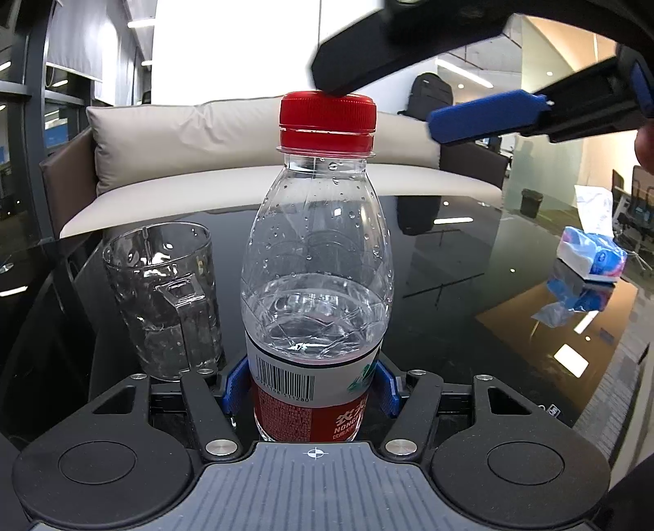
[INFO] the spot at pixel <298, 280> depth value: 10 cm
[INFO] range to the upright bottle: 10 cm
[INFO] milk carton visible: 0
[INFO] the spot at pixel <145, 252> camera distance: 20 cm
